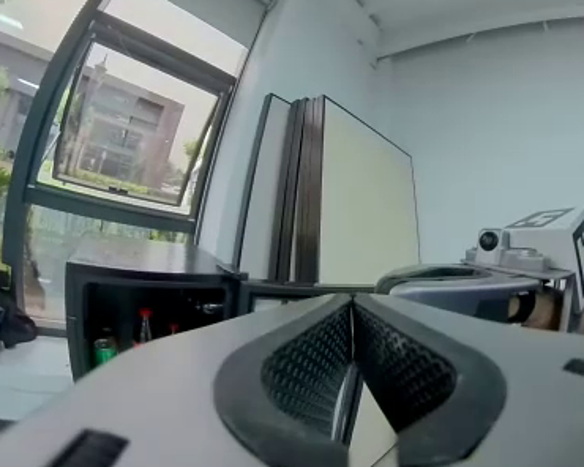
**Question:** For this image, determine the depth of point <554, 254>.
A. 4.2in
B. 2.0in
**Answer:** A

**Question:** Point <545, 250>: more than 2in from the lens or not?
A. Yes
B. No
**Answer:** A

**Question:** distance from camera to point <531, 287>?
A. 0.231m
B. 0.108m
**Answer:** B

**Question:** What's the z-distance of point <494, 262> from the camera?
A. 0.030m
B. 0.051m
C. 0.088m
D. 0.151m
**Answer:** D

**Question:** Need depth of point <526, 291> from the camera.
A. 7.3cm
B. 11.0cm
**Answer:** B

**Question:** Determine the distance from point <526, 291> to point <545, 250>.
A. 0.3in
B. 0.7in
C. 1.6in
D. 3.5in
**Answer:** C

